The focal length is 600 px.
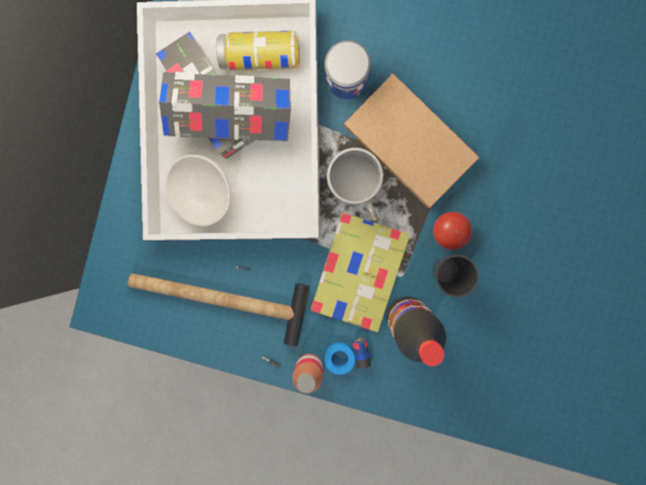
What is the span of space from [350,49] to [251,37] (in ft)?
0.581

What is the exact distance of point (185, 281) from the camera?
3.612 feet

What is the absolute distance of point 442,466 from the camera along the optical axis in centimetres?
195.7

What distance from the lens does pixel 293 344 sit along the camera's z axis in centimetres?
107.3

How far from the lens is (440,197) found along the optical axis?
1.079 metres

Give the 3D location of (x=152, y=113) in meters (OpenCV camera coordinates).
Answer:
(-0.302, -0.229, 1.056)

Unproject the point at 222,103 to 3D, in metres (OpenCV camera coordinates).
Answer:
(-0.158, -0.218, 0.940)

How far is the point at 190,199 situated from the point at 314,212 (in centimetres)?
24.0

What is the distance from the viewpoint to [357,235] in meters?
1.076

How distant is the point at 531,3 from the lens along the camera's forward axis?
106.0cm

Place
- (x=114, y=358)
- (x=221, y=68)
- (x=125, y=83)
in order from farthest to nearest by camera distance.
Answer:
(x=114, y=358) → (x=125, y=83) → (x=221, y=68)

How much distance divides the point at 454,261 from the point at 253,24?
55.7 centimetres

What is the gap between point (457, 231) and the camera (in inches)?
39.75

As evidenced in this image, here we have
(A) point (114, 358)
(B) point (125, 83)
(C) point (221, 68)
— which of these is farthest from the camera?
(A) point (114, 358)

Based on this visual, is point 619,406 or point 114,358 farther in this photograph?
point 114,358

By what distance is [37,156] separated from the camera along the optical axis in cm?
112.3

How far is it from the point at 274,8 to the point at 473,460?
155.6 cm

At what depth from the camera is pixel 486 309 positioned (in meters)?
1.084

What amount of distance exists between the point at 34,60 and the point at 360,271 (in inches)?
26.67

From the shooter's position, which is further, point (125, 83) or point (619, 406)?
point (125, 83)

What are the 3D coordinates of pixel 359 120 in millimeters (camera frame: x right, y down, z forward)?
(63, -212, 1046)

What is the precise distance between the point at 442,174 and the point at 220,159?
0.398m
